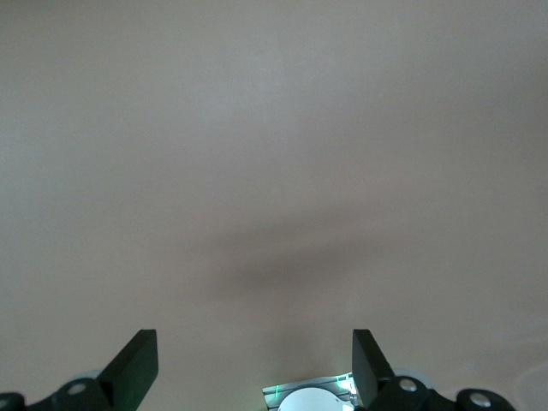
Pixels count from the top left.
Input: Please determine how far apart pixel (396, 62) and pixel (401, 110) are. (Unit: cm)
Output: 7.8
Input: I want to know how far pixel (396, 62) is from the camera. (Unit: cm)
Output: 56.1
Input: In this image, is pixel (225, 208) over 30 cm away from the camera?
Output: yes
